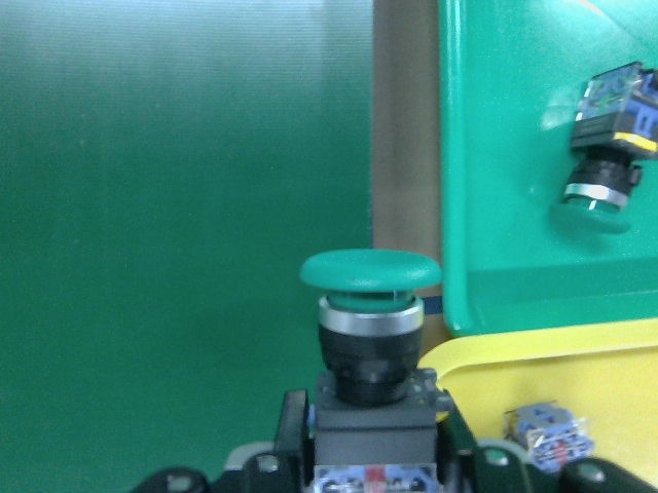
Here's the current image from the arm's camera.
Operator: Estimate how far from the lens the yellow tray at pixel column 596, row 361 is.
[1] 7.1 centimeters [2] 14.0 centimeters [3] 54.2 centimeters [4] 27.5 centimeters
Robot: 4
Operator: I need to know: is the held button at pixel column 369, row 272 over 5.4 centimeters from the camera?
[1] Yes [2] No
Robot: 1
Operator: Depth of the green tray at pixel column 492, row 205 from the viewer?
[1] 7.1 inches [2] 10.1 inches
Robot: 2
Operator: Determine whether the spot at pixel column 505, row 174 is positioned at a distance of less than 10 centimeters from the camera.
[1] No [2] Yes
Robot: 1
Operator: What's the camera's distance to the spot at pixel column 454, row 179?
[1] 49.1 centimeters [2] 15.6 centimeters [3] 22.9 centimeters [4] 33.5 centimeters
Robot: 3
